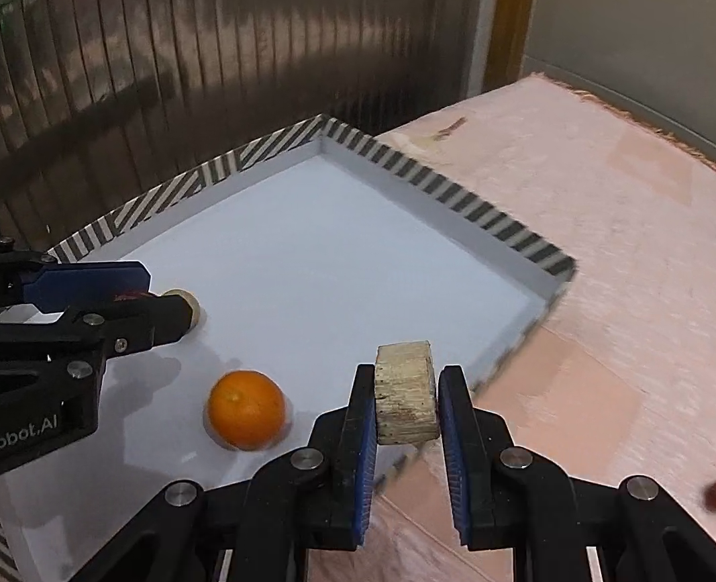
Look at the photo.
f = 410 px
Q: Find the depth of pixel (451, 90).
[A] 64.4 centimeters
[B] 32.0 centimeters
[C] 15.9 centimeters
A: A
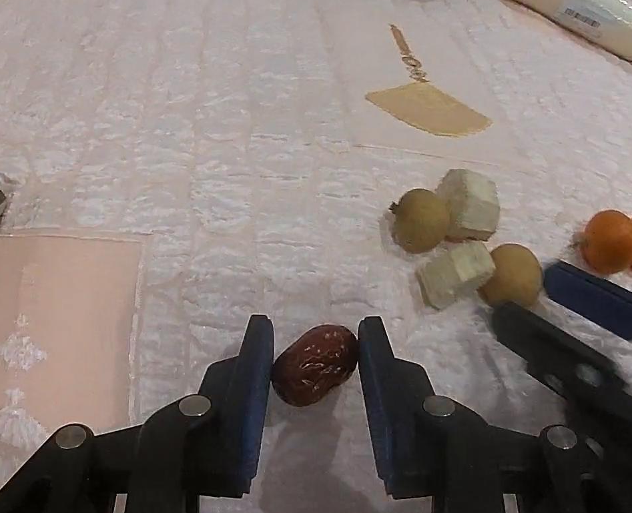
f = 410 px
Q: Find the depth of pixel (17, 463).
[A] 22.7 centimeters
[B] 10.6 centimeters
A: B
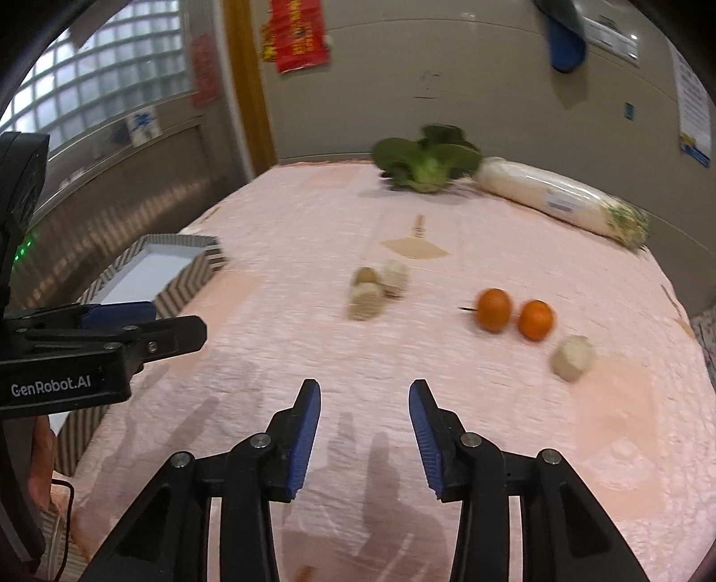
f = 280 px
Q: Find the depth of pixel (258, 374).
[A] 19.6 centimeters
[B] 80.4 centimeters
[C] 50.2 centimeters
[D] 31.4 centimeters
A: A
